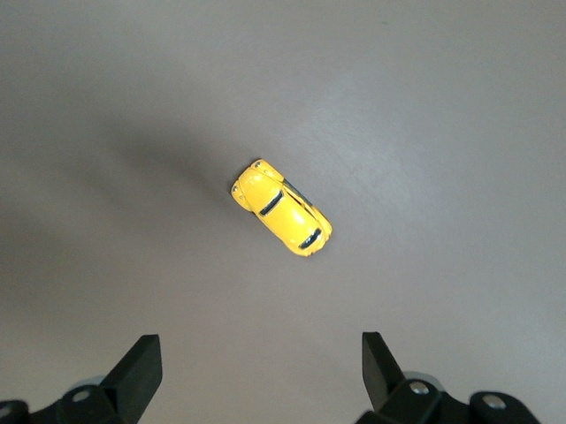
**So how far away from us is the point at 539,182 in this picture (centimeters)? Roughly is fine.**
The z-distance from the camera to the point at 539,182 is 33 centimeters.

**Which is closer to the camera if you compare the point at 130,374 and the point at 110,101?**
Checking the point at 130,374 against the point at 110,101, the one with less depth is the point at 130,374.

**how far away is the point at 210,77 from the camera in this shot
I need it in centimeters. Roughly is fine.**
The estimated depth of the point at 210,77 from the camera is 31 centimeters.

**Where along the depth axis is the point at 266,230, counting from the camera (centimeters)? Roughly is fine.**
The scene depth at the point at 266,230 is 34 centimeters.

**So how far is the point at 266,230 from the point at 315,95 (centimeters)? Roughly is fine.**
Between the point at 266,230 and the point at 315,95, the distance is 14 centimeters.

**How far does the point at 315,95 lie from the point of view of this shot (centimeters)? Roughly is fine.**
The distance between the lens and the point at 315,95 is 31 centimeters.

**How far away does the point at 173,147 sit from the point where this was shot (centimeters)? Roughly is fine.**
In camera coordinates, the point at 173,147 has a depth of 32 centimeters.

